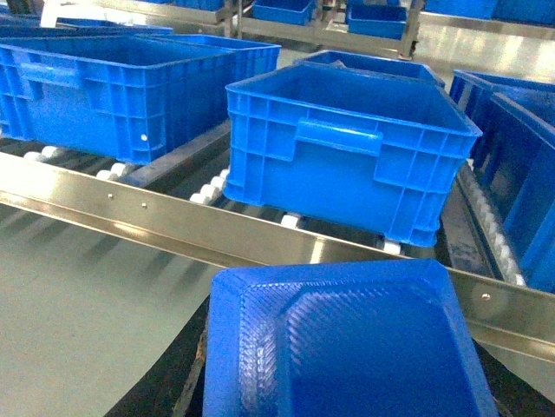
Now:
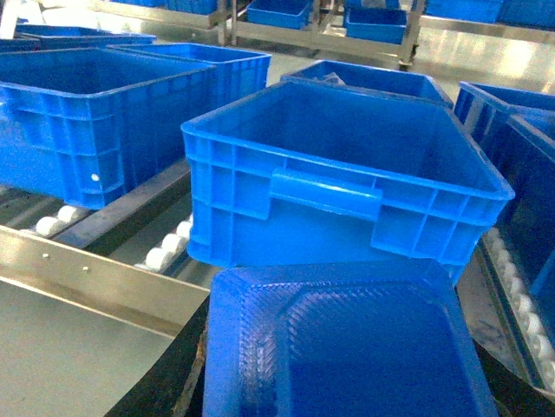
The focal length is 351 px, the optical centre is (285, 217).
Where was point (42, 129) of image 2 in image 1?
[103, 95]
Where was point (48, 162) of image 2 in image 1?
[105, 124]
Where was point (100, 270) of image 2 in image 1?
[156, 206]
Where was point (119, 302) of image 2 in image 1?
[169, 235]
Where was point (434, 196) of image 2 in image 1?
[422, 135]
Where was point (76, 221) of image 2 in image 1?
[126, 174]
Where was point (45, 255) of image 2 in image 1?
[110, 195]
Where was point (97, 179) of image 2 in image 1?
[145, 139]
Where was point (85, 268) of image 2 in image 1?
[143, 205]
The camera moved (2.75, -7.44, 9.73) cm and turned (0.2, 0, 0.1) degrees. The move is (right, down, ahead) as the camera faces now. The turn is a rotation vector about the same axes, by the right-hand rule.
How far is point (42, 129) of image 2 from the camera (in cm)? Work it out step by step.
Same point in image 1: (103, 95)
Lens distortion: small
With the camera's turn undone = (103, 95) rotated by (-0.2, 0, -0.1) degrees = (103, 97)
Shift in x = 103 - 42 = 61 px
Pixels from centre = 103 - 285 = -182 px
Depth = (focal length * move right - pixels from centre * move ahead) / shift = (351 * 2.75 - (-182) * 9.73) / 61 = (965.25 - (-1770.86)) / 61 = 2736.11 / 61 = 44.9 cm
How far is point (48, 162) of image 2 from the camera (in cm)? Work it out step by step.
Same point in image 1: (105, 124)
Lens distortion: small
With the camera's turn undone = (105, 124) rotated by (-0.2, 0, -0.1) degrees = (105, 126)
Shift in x = 105 - 48 = 57 px
Pixels from centre = 105 - 285 = -180 px
Depth = (focal length * move right - pixels from centre * move ahead) / shift = (351 * 2.75 - (-180) * 9.73) / 57 = (965.25 - (-1751.4)) / 57 = 2716.65 / 57 = 47.7 cm
